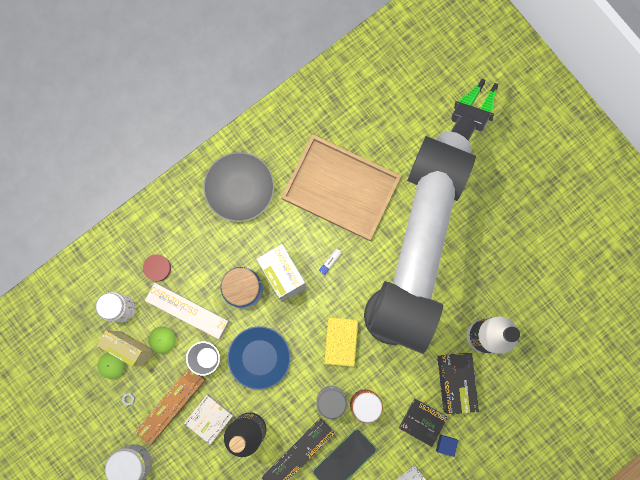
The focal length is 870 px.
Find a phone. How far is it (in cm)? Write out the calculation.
Pixel: (345, 458)
Edges: (334, 450), (355, 471)
Apparent size = √((355 − 334)² + (471 − 450)²) = 30 px
True size ≈ 6.6 cm
Depth = focal length × true size ÷ apparent size = 870 × 6.6 ÷ 30 = 191.4 cm
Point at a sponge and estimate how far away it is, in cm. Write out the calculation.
Pixel: (341, 342)
Edges: (339, 364), (343, 319)
Apparent size = √((343 − 339)² + (364 − 319)²) = 45 px
True size ≈ 10.0 cm
Depth = focal length × true size ÷ apparent size = 870 × 10.0 ÷ 45 = 193.3 cm
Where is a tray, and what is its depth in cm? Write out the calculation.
Pixel: (341, 187)
Edges: (296, 166), (385, 208)
Apparent size = √((385 − 296)² + (208 − 166)²) = 98 px
True size ≈ 22.8 cm
Depth = focal length × true size ÷ apparent size = 870 × 22.8 ÷ 98 = 202.4 cm
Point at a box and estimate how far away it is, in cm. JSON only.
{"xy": [300, 452], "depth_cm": 190.9}
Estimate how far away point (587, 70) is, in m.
1.976
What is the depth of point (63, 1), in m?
2.809
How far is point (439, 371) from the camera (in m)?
1.958
